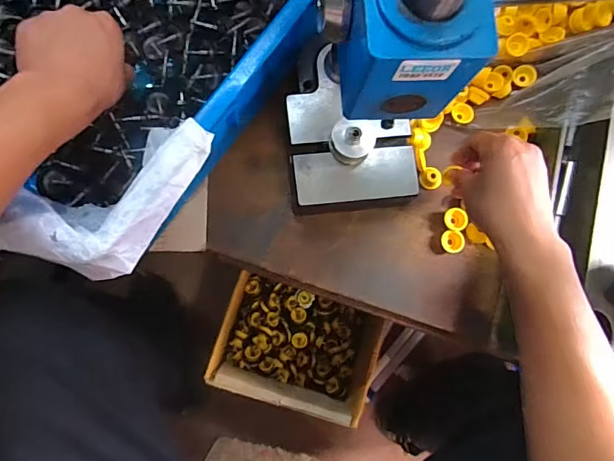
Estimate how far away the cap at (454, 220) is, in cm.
48.0
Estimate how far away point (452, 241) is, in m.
0.475
